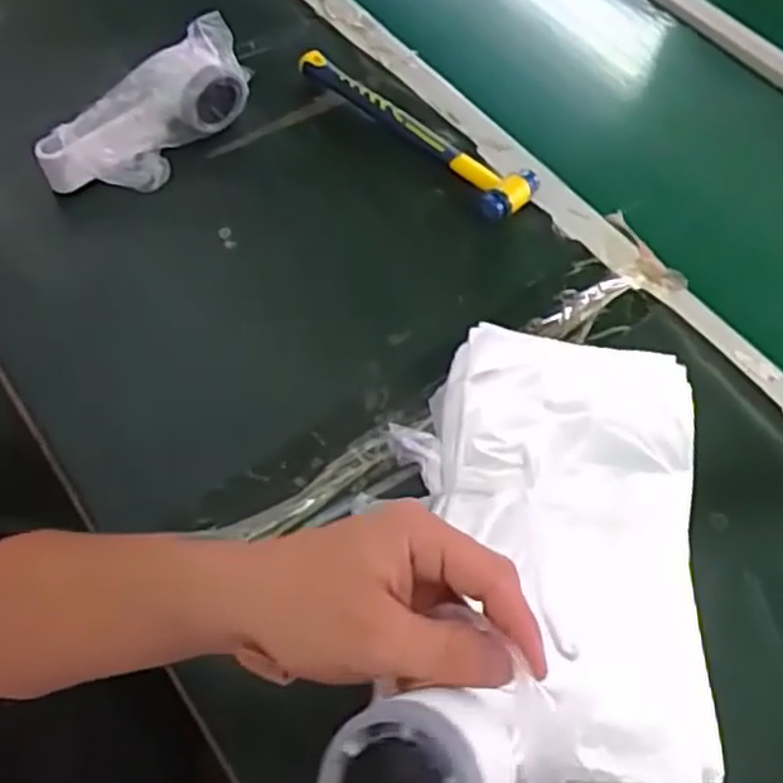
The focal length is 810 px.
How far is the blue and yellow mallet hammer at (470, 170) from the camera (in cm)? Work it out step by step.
Edges: (299, 68), (530, 201)
Physical span across the line of sight ≈ 22.8 cm
Span in the image = sqrt((530 - 299)^2 + (201 - 68)^2) = 267 px
Distance = focal length * physical span / span in the image = 810 * 22.8 / 267 = 69.2 cm
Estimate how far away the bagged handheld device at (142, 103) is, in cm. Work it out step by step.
Edges: (50, 188), (234, 44)
Physical span across the line of sight ≈ 18.3 cm
Span in the image = sqrt((234 - 50)^2 + (188 - 44)^2) = 234 px
Distance = focal length * physical span / span in the image = 810 * 18.3 / 234 = 63.3 cm
